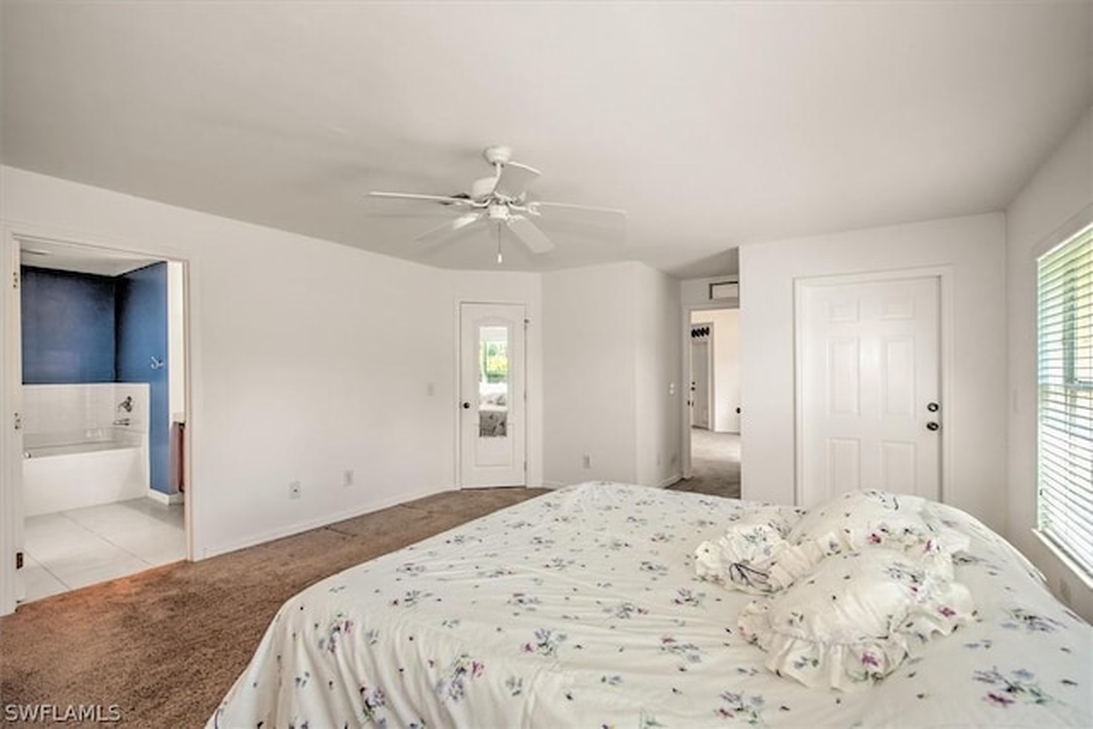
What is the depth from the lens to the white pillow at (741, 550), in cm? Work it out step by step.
Opposite edges: (697, 546), (787, 546)
Real size parallel to the image plane ~ 29.7 cm
Size in the image = 787 - 697 = 90 px
Focal length ~ 500 px
Depth = focal length * real size / size in the image = 500 * 29.7 / 90 = 165.0 cm
